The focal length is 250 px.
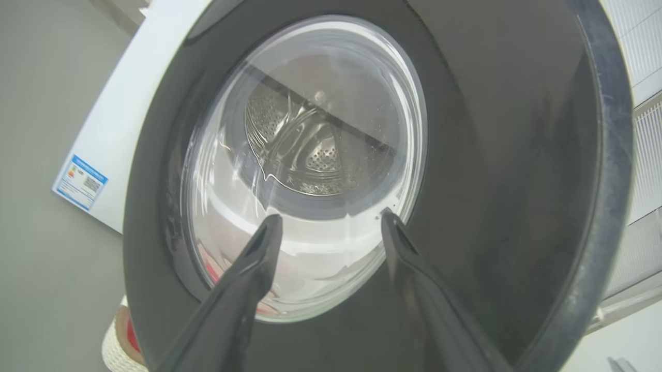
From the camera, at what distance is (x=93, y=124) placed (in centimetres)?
40.3

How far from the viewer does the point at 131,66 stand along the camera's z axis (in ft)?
1.210

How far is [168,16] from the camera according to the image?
13.22 inches
